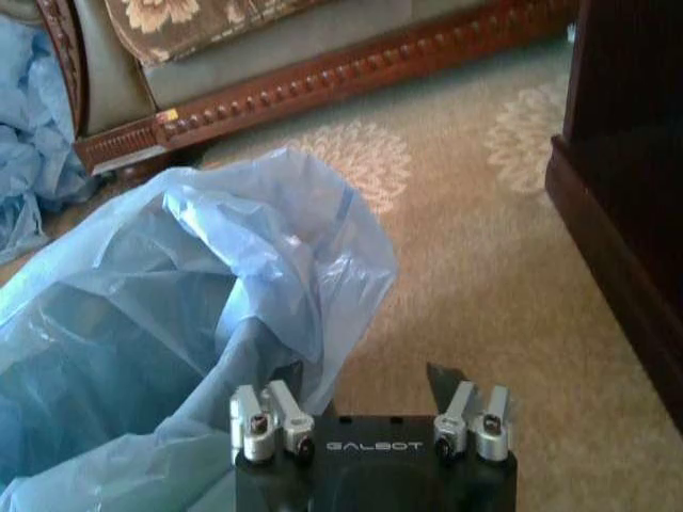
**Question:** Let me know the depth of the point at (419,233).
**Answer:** about 62.6 cm

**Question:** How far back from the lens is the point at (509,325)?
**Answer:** about 47.3 cm

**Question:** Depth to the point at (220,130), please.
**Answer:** about 92.3 cm

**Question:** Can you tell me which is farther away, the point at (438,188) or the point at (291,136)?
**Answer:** the point at (291,136)

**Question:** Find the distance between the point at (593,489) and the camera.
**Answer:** about 34.4 cm

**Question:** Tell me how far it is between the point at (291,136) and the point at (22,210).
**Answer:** about 80.0 cm

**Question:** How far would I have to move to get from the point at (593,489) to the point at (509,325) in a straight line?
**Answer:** about 16.8 cm

